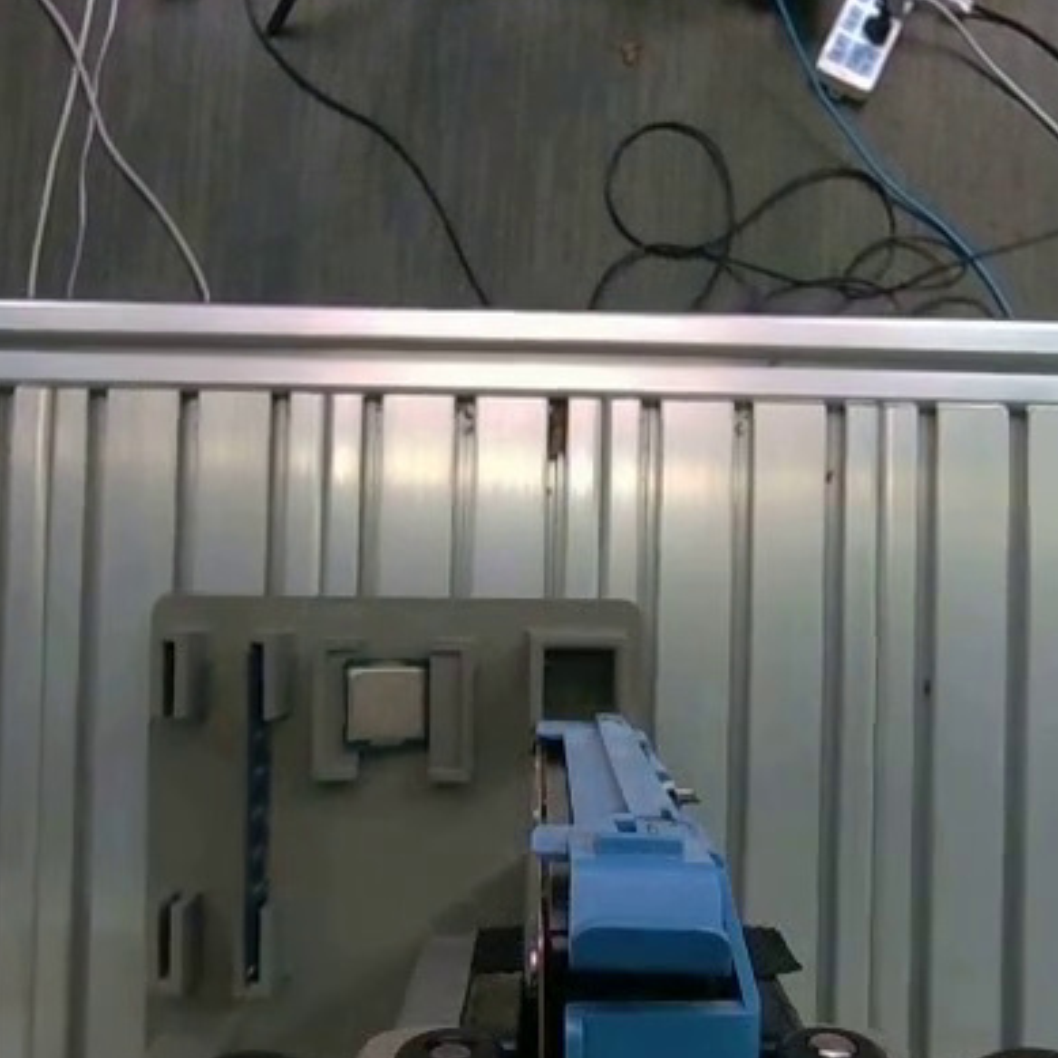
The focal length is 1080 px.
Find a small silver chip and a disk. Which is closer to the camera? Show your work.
Small silver chip: at (387, 705), depth ≈ 44.3 cm
Disk: at (640, 945), depth ≈ 12.1 cm
Depths: 12.1 < 44.3
Closer: disk
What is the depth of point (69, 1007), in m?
0.457
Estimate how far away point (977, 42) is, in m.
1.324
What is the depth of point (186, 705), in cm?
43.2
